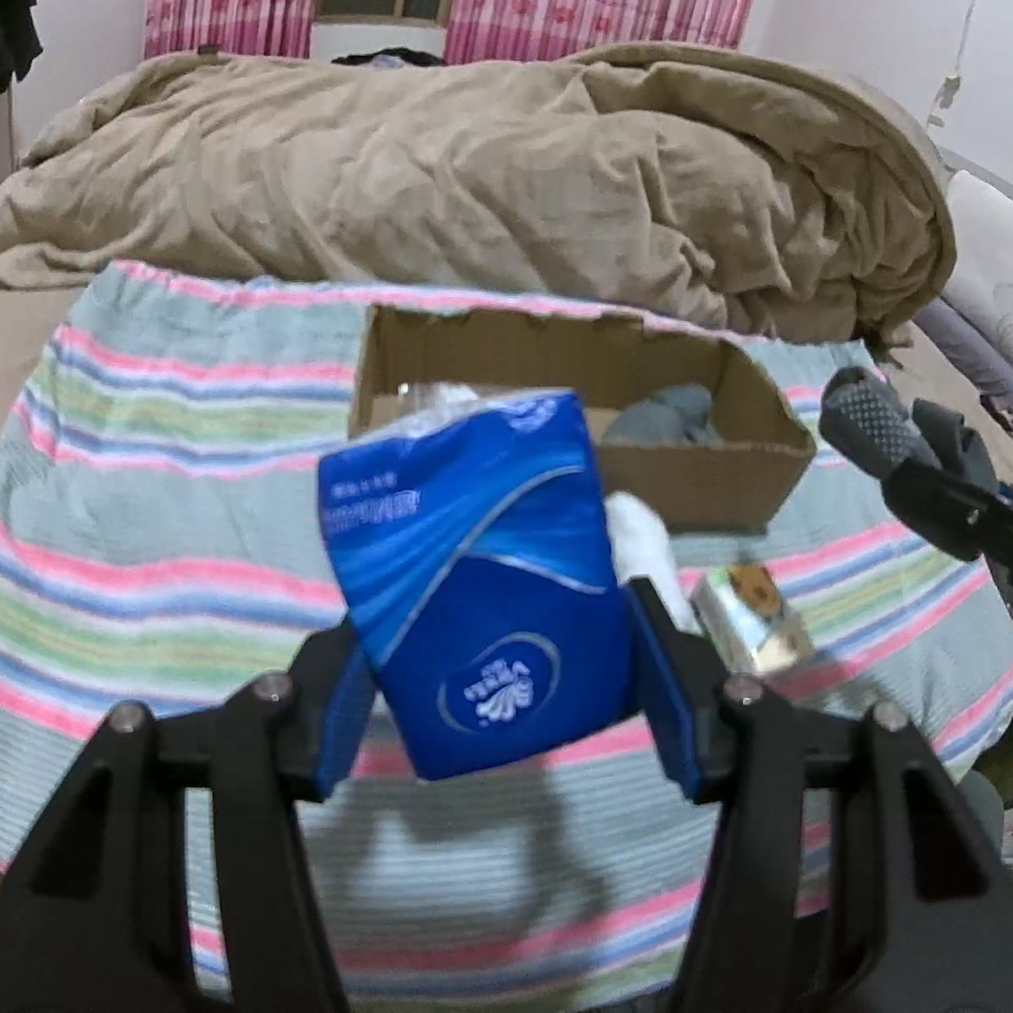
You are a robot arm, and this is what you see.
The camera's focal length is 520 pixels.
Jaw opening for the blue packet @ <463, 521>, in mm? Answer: 52 millimeters
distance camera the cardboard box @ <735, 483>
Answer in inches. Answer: 10.4 inches
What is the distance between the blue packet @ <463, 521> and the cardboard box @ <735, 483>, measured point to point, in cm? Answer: 21.7 centimeters
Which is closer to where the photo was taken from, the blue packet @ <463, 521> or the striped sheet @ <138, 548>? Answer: the blue packet
